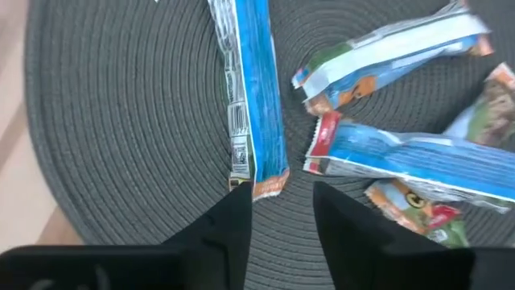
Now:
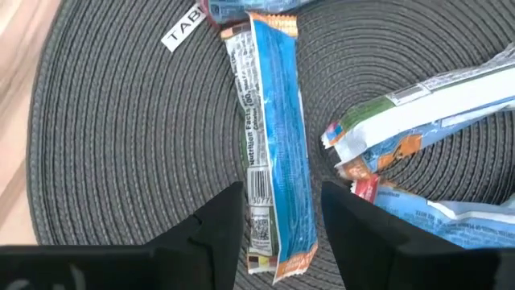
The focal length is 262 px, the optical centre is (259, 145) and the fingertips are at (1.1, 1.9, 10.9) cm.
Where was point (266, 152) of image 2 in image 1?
[243, 90]
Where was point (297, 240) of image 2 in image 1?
[270, 163]
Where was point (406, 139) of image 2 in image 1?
[363, 80]
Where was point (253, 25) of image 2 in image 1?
out of view
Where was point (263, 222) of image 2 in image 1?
[242, 149]
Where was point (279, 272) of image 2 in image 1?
[256, 192]
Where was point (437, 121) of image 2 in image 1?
[388, 62]
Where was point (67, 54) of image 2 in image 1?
[55, 1]
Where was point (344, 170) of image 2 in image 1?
[310, 106]
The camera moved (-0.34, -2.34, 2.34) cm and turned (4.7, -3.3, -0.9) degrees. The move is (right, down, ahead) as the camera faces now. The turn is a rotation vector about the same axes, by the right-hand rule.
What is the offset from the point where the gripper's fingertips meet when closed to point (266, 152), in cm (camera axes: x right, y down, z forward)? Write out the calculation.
In image 1: (243, 90)
Lens distortion: small
Corrected for the turn = (243, 90) rotated by (-4.7, 3.3, 0.9) degrees = (259, 112)
Parallax in y = 112 − 152 = -40 px
Pixels from centre = 112 − 145 = -33 px
Depth = (focal length × move down − pixels from centre × move ahead) ÷ parallax = (262 × (-2.34) − (-33) × 2.34) ÷ (-40) = (-613.08 − (-77.22)) ÷ (-40) = -535.86 ÷ (-40) = 13.4 cm
Right of the camera = (x − centre x) × depth ÷ focal length = (266 − 259) × 13.4 ÷ 262 = 0.4 cm
Down from the camera = (y − centre y) × depth ÷ focal length = (152 − 145) × 13.4 ÷ 262 = 0.4 cm
From the fingertips = (right, down, depth) − fingertips = (0.4, 0.4, 13.4) − (1.1, 1.9, 10.9) = (-0.7, -1.5, 2.5) cm
Would closing now pinch that exact spot? no
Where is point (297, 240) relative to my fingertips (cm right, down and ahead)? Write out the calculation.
In image 1: (270, 163)
Lens distortion: small
Corrected for the turn = (270, 163) rotated by (-4.7, 3.3, 0.9) degrees = (285, 185)
Parallax in y = 185 − 240 = -55 px
Pixels from centre = 185 − 145 = 40 px
Depth = (focal length × move down − pixels from centre × move ahead) ÷ parallax = (262 × (-2.34) − 40 × 2.34) ÷ (-55) = (-613.08 − 93.6) ÷ (-55) = -706.68 ÷ (-55) = 12.8 cm
Right of the camera = (x − centre x) × depth ÷ focal length = (297 − 259) × 12.8 ÷ 262 = 1.9 cm
Down from the camera = (y − centre y) × depth ÷ focal length = (240 − 145) × 12.8 ÷ 262 = 4.6 cm
From the fingertips = (right, down, depth) − fingertips = (1.9, 4.6, 12.8) − (1.1, 1.9, 10.9) = (0.8, 2.7, 1.9) cm
Would closing now pinch that exact spot? no
